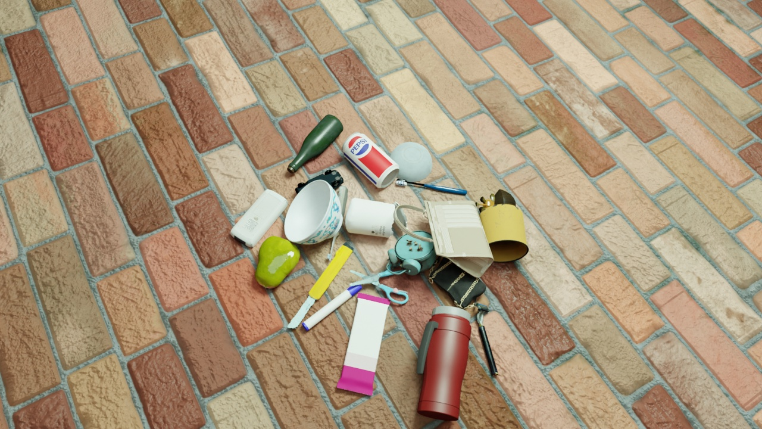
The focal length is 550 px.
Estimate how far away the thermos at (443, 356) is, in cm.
103.2
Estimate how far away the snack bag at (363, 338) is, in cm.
107.8
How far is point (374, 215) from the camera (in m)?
1.147
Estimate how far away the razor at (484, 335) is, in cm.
110.0
